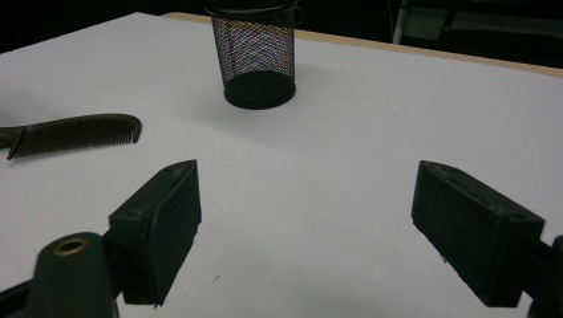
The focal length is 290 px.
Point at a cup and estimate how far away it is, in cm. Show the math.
Location: (258, 56)
Edge pixels: (218, 54), (294, 54)
Size in the image = 294 − 218 = 76 px
Real size ≈ 7.5 cm
Depth = focal length × real size ÷ size in the image = 290 × 7.5 ÷ 76 = 28.6 cm
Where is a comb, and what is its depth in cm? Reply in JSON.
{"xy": [73, 133], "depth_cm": 27.7}
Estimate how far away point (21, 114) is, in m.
0.314
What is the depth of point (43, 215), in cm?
20.9
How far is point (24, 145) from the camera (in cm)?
26.3
